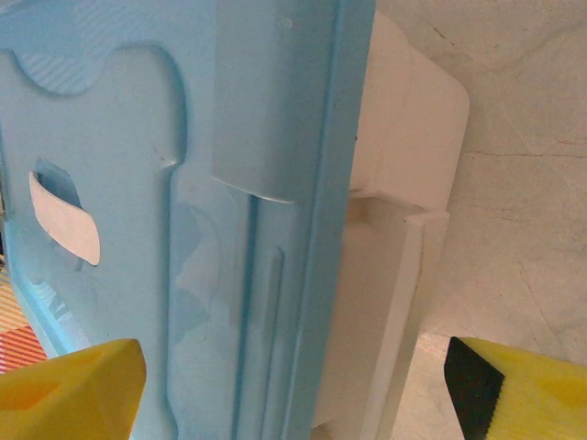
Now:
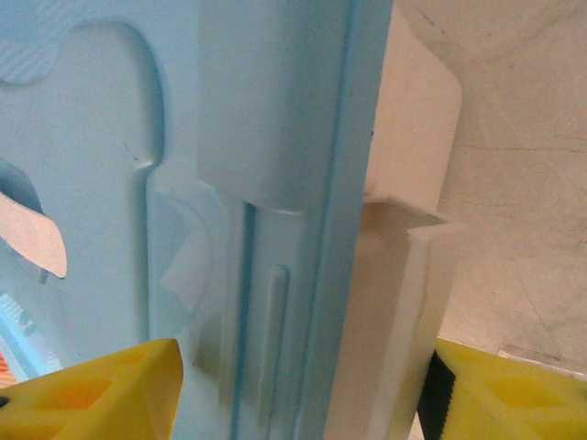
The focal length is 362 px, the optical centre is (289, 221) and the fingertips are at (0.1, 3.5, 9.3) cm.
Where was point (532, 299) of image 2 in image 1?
[539, 302]
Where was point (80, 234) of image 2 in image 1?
[112, 226]
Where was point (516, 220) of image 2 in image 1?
[523, 224]
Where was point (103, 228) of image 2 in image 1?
[132, 220]
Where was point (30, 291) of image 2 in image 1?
[65, 278]
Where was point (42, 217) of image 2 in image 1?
[80, 211]
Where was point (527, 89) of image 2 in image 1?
[532, 97]
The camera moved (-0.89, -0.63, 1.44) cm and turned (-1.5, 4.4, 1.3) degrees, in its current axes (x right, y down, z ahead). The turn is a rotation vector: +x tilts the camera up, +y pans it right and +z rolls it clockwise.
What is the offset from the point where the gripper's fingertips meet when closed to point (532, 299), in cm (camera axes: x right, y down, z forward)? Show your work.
In image 1: (539, 302)
Lens distortion: small
With the camera's turn undone = (539, 302) rotated by (1.5, -4.4, -1.3) degrees = (500, 283)
Parallax in x = 500 − 532 = -32 px
Pixels from centre = 500 − 289 = 211 px
Depth = (focal length × move right − pixels from centre × move ahead) ÷ parallax = (362 × (-0.89) − 211 × 1.44) ÷ (-32) = (-322.18 − 303.84) ÷ (-32) = -626.02 ÷ (-32) = 19.6 cm
Right of the camera ≈ 13.4 cm
Down from the camera ≈ 4.3 cm
From the fingertips = (right, down, depth) − fingertips = (13.4, 4.3, 19.6) − (0.1, 3.5, 9.3) = (13.3, 0.8, 10.3) cm
Between the fingers? no
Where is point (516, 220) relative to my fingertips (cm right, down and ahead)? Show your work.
In image 1: (523, 224)
Lens distortion: small
With the camera's turn undone = (523, 224) rotated by (1.5, -4.4, -1.3) degrees = (485, 210)
Parallax in x = 485 − 516 = -31 px
Pixels from centre = 485 − 289 = 196 px
Depth = (focal length × move right − pixels from centre × move ahead) ÷ parallax = (362 × (-0.89) − 196 × 1.44) ÷ (-31) = (-322.18 − 282.24) ÷ (-31) = -604.42 ÷ (-31) = 19.5 cm
Right of the camera ≈ 12.4 cm
Down from the camera ≈ 0.0 cm
From the fingertips = (right, down, depth) − fingertips = (12.4, 0.0, 19.5) − (0.1, 3.5, 9.3) = (12.3, -3.5, 10.2) cm
Between the fingers? no
